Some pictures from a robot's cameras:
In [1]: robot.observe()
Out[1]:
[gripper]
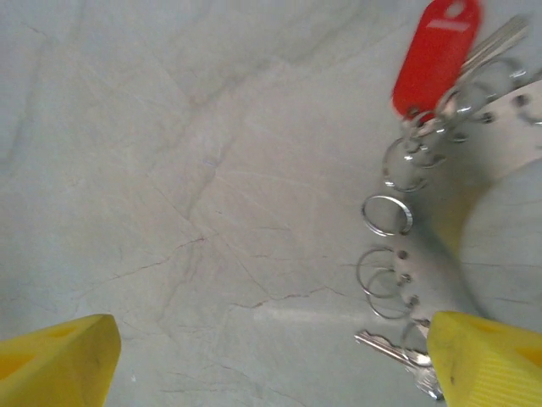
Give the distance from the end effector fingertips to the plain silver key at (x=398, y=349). 107 mm in a straight line.
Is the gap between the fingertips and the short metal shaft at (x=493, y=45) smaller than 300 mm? Yes.
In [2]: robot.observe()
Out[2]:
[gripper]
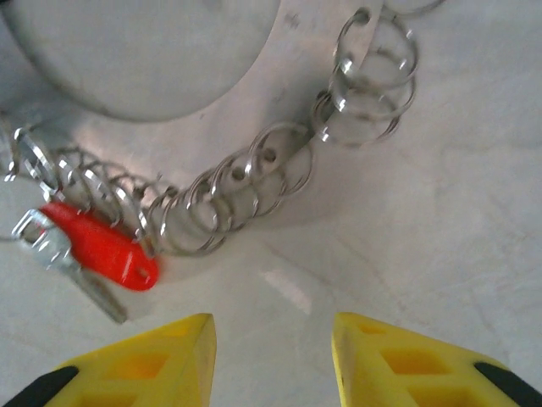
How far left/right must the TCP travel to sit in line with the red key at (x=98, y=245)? Roughly 62 mm to the left.
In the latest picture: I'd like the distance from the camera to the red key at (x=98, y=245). Maybe 118 mm.
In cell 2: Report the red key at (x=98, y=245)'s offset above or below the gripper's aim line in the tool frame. Target offset 7 mm up.
